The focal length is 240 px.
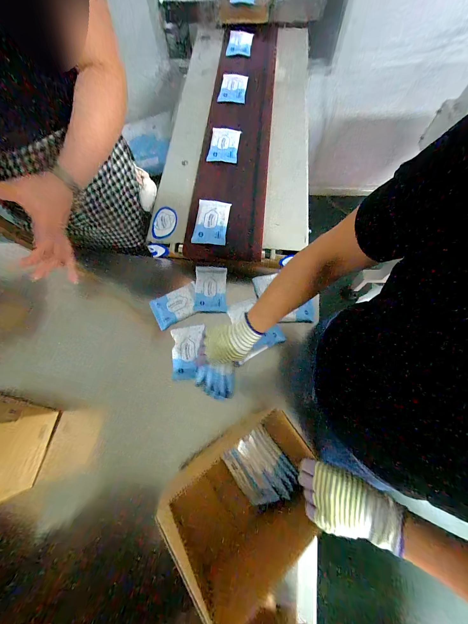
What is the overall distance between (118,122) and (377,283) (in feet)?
2.15

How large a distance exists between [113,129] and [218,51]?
817 millimetres

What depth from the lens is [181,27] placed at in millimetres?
957

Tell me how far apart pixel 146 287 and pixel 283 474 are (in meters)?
0.72

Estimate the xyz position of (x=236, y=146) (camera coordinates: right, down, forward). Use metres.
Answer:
(0.009, -0.537, 0.792)

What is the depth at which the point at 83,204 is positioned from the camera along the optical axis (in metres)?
0.62

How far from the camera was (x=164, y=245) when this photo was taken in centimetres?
67.2

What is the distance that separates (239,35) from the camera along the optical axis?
1113 millimetres

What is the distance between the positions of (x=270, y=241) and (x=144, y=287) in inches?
19.22

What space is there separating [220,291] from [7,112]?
1.737 ft

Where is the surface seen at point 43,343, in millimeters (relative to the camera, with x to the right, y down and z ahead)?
(-604, 101, 773)

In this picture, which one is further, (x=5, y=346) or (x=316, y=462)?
(x=5, y=346)

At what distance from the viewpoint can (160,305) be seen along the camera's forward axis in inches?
25.91

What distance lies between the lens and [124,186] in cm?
64.9

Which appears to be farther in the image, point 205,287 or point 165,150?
point 165,150

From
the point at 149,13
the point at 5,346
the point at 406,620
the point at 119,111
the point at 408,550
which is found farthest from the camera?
the point at 406,620

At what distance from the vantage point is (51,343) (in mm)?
782

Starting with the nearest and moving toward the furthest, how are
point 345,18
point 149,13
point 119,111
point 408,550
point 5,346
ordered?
point 345,18, point 408,550, point 119,111, point 5,346, point 149,13

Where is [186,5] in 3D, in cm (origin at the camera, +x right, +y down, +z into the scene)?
(-16.7, -106.8, 85.1)

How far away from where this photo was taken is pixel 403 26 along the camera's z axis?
0.27 metres

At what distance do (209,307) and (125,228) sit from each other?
0.35 m

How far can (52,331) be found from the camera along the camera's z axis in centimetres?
78.3

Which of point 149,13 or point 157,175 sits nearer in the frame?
point 149,13
